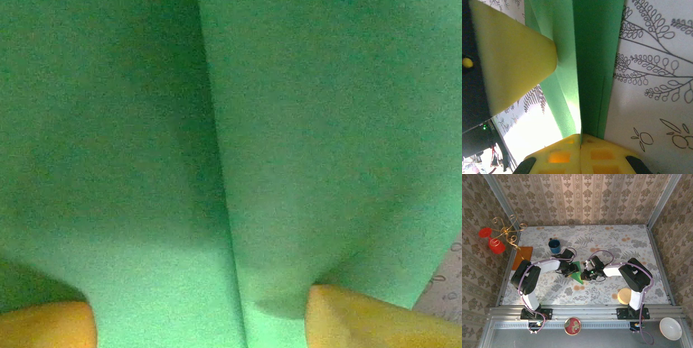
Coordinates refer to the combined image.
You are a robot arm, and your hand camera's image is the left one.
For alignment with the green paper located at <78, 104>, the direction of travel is left.
